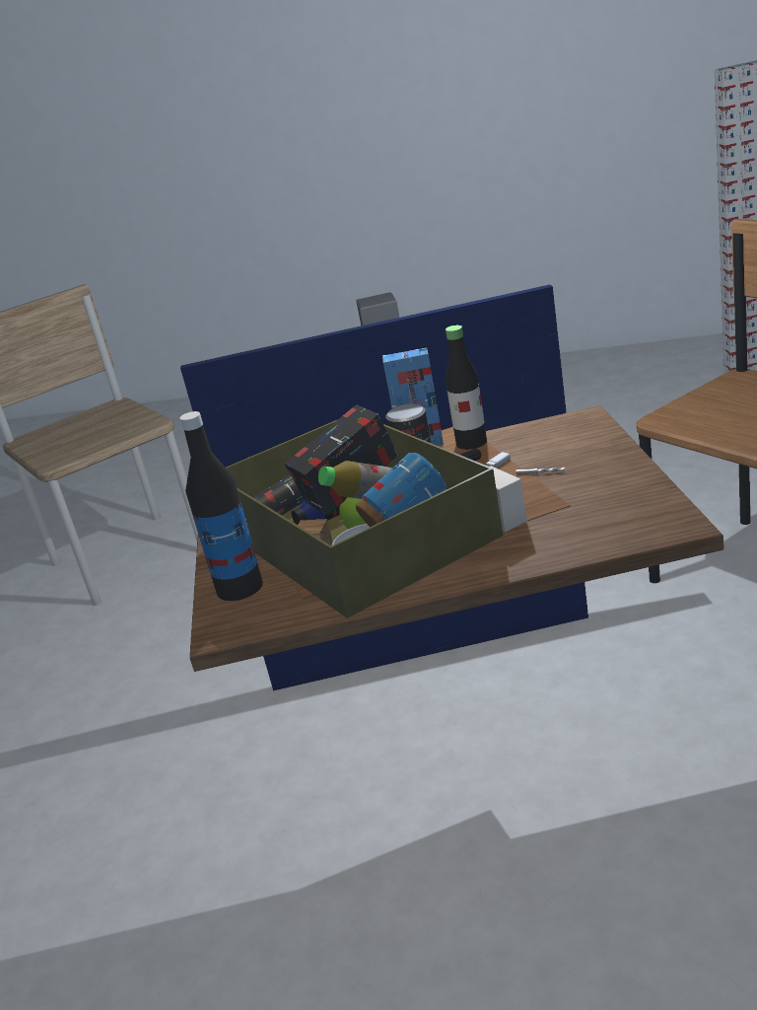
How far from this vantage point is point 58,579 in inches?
131.24

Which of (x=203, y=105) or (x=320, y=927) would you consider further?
(x=203, y=105)

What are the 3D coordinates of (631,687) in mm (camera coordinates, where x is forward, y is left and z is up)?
(2329, -580, -420)

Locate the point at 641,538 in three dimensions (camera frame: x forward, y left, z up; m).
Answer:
(1.535, -0.397, -0.050)

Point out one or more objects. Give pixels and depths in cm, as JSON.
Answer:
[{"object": "jar", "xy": [400, 489], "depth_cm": 155.2}]

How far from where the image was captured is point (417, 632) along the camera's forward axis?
2553mm

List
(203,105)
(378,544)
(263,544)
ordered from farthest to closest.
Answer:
(203,105), (263,544), (378,544)

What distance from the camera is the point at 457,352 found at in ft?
6.080

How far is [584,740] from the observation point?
2.205 meters

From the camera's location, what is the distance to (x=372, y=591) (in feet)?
4.912

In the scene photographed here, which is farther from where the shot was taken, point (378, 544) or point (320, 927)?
point (320, 927)

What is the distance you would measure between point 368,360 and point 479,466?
71.6 cm

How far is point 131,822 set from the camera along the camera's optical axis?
88.20 inches

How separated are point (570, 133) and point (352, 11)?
3.100ft

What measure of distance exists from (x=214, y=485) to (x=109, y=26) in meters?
3.197

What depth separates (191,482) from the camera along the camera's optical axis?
4.974ft

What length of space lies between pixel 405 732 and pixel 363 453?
913 millimetres

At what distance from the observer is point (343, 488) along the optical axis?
1.597m
